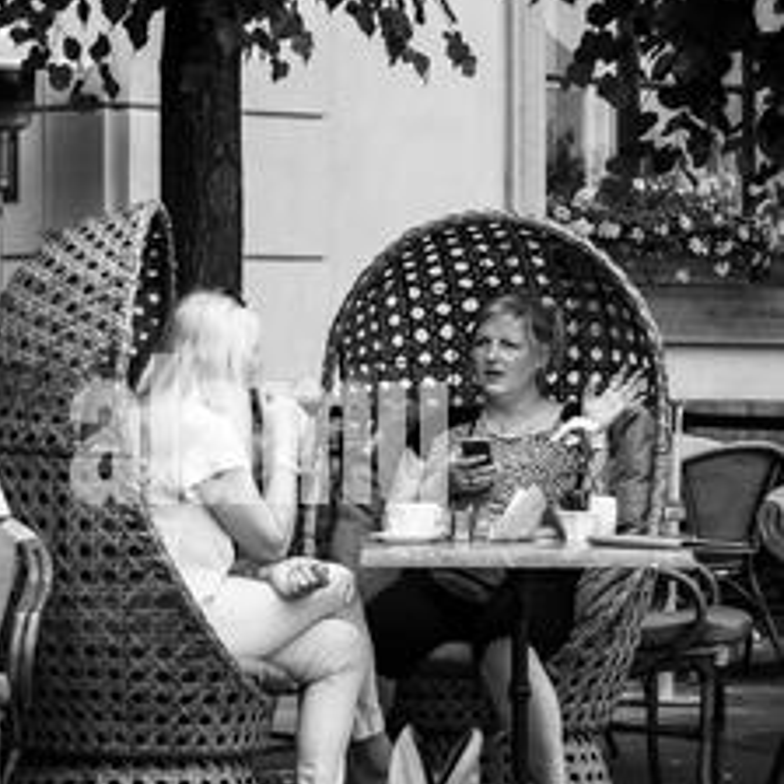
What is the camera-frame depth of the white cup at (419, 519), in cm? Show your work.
Edges: (383, 521), (449, 521)
True size across the view: about 16.5 cm
Size in the image = 449 - 383 = 66 px
Focal length: about 4390 px
Distance = focal length * true size / size in the image = 4390 * 16.5 / 66 = 1097.5 cm
